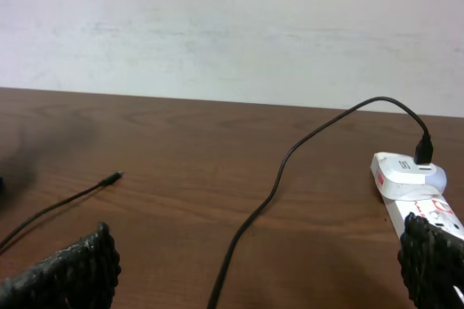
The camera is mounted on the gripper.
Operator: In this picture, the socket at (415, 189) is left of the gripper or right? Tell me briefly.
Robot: Right, no doubt.
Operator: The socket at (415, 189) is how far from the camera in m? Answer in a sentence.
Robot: I'd say 0.312 metres.
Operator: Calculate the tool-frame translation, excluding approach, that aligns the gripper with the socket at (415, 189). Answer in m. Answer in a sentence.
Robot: Go 0.176 metres right and 0.100 metres down.
